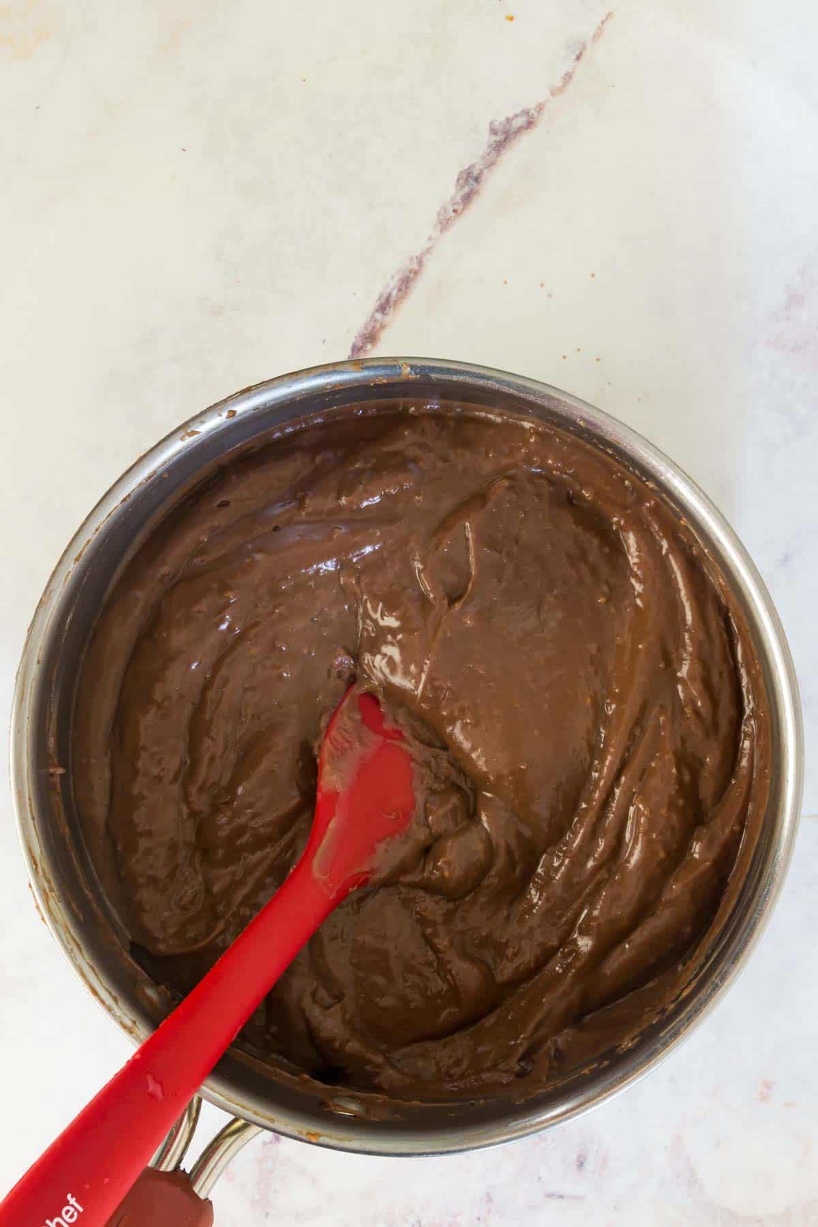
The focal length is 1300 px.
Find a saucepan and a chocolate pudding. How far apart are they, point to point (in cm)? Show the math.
Saucepan: pixel (54, 757), depth ≈ 33.7 cm
Chocolate pudding: pixel (491, 712), depth ≈ 34.9 cm
Offset in the image plane ≈ 11.4 cm
Depth offset = 34.9 − 33.7 = 1.2 cm
Total distance = √(offset in the image plane² + depth offset²) = √(11.4² + 1.2²) = 11.5 cm
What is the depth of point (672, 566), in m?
0.346
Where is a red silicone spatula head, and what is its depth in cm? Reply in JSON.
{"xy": [358, 794], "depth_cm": 34.5}
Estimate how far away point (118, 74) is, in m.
0.394
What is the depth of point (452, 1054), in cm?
35.2
